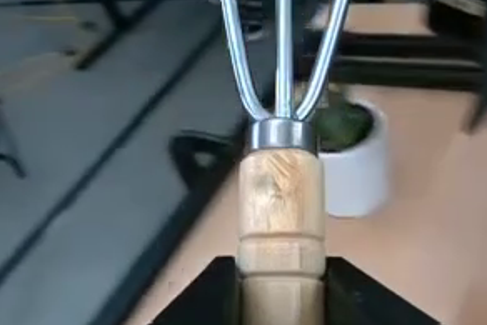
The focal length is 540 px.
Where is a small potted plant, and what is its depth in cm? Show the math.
Location: (349, 120)
Opposite edges: (346, 95), (363, 215)
Size in the image = sqrt((363 - 346)^2 + (215 - 95)^2) = 121 px
True size ≈ 10.3 cm
Depth = focal length * true size / size in the image = 540 * 10.3 / 121 = 46.0 cm
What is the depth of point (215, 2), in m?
2.946
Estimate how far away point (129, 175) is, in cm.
205.5
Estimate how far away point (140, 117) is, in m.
2.329
